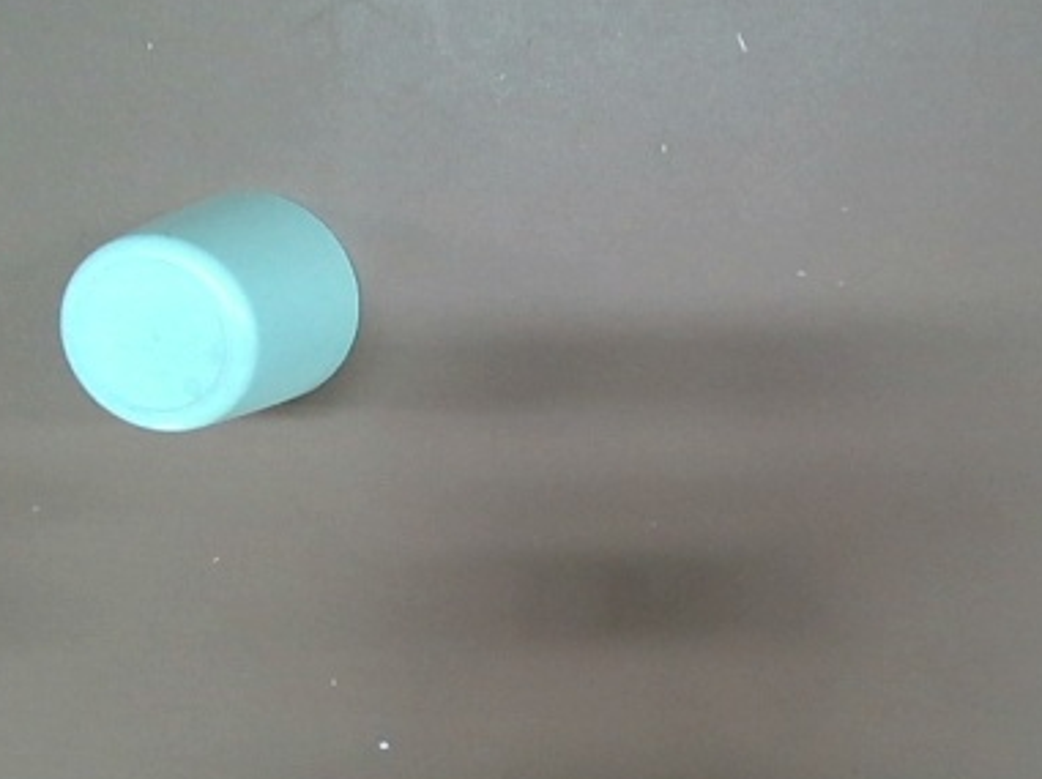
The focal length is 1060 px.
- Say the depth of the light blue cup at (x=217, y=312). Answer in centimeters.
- 29.4 centimeters
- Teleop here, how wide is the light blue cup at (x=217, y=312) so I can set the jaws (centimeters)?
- 6.1 centimeters
